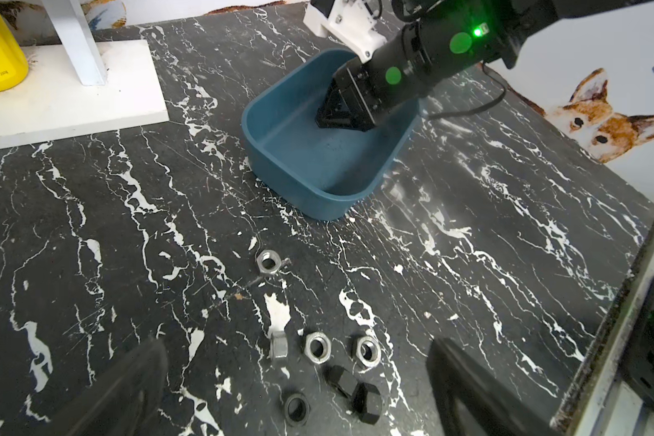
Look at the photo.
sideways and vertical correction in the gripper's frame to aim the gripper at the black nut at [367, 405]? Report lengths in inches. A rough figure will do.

2 inches to the right, 6 inches down

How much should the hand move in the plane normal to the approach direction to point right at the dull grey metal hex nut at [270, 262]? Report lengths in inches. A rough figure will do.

1 inch to the left, 4 inches down

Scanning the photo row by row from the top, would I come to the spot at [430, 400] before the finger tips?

no

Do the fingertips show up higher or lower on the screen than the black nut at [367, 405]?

higher

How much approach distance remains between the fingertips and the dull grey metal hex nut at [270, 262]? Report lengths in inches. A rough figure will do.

7 inches

